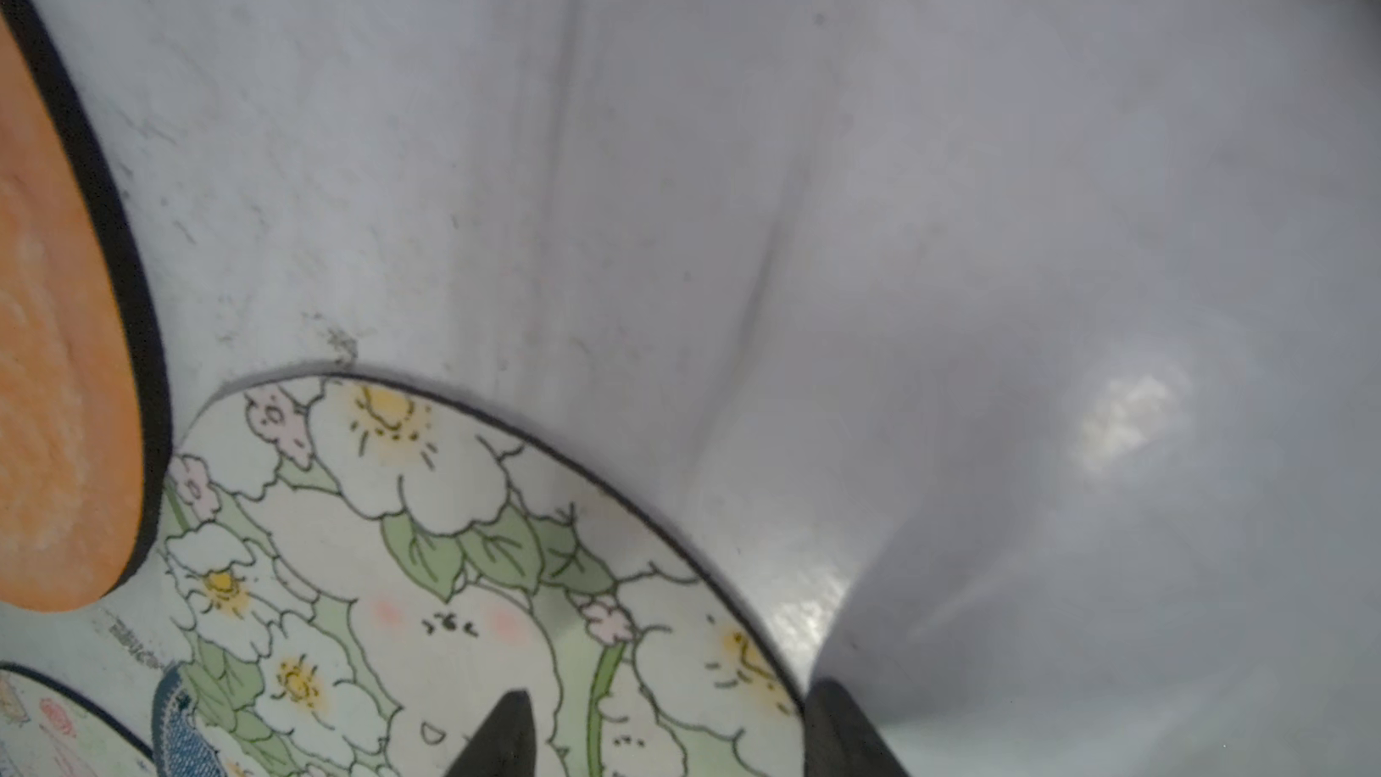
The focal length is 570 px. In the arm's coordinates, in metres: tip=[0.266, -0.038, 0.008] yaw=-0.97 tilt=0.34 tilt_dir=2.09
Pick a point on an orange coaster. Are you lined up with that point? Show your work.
Orange coaster: at (12, 350)
Going straight down, the gripper lands at: (676, 706)
Error right in the image ~ -0.148 m
Error up in the image ~ 0.042 m
Image right, in the arm's axes = (cos(yaw), sin(yaw)) = (cos(-0.97), sin(-0.97)) = (0.565, -0.825)
Image up, in the arm's axes = (-sin(yaw), cos(yaw)) = (0.825, 0.565)
Move = error right * image right + error up * image up = -0.148 * (0.565, -0.825) + 0.042 * (0.825, 0.565) = (-0.049, 0.146) m
Target = tip + move = (0.266, -0.038) + (-0.049, 0.146) = (0.217, 0.108) m
Length of the move = sqrt((-0.049)**2 + 0.146**2) = 0.154 m
Lined up (within 0.02 m)? 0.154 >= 0.02, so no
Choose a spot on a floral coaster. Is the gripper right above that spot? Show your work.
Floral coaster: at (402, 566)
Going straight down, the gripper lands at: (676, 706)
Error right in the image ~ -0.056 m
Error up in the image ~ 0.013 m
Image right, in the arm's axes = (cos(yaw), sin(yaw)) = (cos(-0.97), sin(-0.97)) = (0.565, -0.825)
Image up, in the arm's axes = (-sin(yaw), cos(yaw)) = (0.825, 0.565)
Move = error right * image right + error up * image up = -0.056 * (0.565, -0.825) + 0.013 * (0.825, 0.565) = (-0.021, 0.054) m
Target = tip + move = (0.266, -0.038) + (-0.021, 0.054) = (0.245, 0.016) m
Length of the move = sqrt((-0.021)**2 + 0.054**2) = 0.058 m
Lined up (within 0.02 m)? 0.058 >= 0.02, so no
